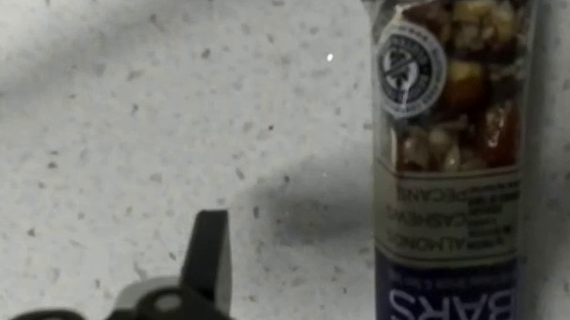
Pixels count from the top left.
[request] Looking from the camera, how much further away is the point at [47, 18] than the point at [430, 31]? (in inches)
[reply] 0.9 inches.
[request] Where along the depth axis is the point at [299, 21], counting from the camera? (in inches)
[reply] 6.2 inches.
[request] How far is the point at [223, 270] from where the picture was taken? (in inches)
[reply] 5.4 inches.
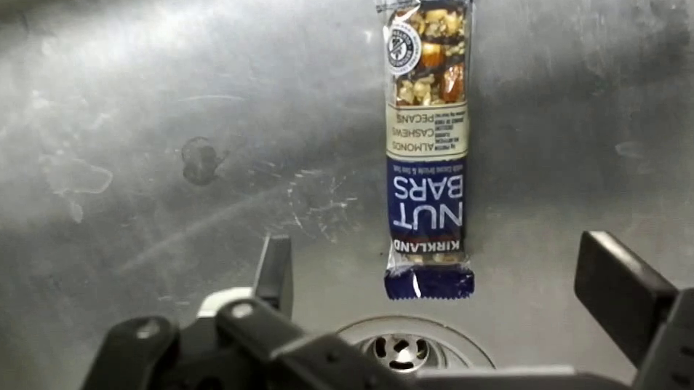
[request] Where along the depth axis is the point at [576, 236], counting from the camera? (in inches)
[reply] 10.0 inches.
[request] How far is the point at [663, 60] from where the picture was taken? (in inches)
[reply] 8.7 inches.
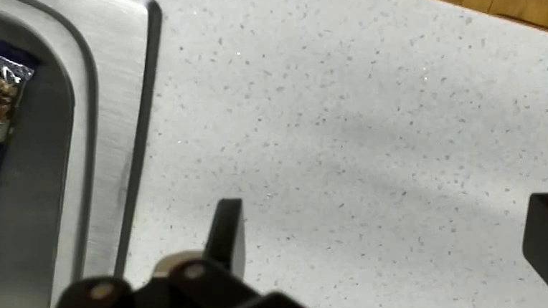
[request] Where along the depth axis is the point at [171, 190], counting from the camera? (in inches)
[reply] 13.6 inches.
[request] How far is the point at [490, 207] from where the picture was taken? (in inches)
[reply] 12.8 inches.
